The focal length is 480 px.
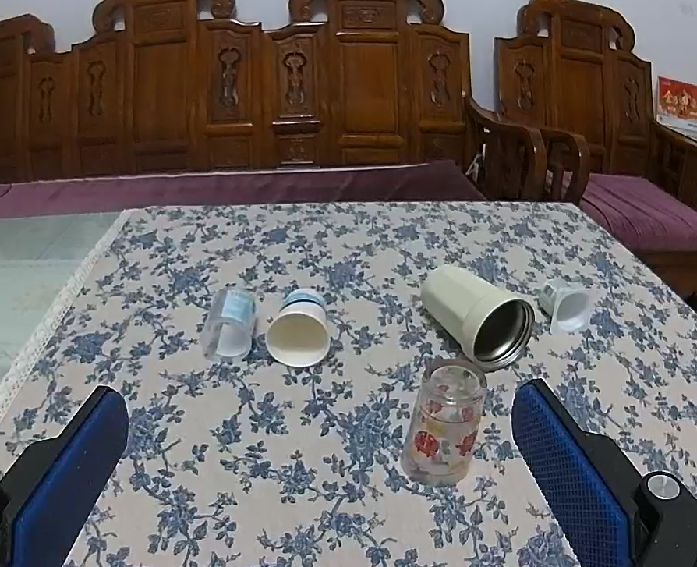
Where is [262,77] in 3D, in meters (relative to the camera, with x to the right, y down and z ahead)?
(-0.279, -0.674, 1.455)

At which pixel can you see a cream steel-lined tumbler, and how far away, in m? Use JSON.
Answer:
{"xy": [476, 312], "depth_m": 0.504}

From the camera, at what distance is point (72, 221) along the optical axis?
873 mm

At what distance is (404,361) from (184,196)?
38.10 inches

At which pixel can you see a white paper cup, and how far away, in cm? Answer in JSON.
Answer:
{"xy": [297, 327], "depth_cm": 51.9}

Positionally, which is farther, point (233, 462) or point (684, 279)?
point (684, 279)

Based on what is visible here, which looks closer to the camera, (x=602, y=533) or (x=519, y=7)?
(x=602, y=533)

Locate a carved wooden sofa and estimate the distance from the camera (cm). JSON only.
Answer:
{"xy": [206, 113], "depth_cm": 147.1}

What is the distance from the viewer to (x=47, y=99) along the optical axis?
1397 millimetres

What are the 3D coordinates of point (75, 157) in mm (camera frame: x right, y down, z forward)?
(-971, -440, 1466)

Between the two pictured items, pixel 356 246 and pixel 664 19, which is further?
pixel 664 19

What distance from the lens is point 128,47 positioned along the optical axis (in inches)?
54.14

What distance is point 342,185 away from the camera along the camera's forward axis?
136.1cm

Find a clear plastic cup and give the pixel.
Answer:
(229,324)

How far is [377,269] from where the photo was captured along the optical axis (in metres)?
0.73

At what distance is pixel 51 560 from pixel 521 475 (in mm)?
422

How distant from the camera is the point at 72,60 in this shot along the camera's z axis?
4.484ft

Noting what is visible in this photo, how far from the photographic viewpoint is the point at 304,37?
142.5 cm

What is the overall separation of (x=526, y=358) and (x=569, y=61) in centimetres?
142.4

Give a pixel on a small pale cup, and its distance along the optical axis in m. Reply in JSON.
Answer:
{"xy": [566, 306], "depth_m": 0.582}

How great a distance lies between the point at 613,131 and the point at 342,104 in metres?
1.03

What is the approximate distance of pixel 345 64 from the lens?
1461 mm
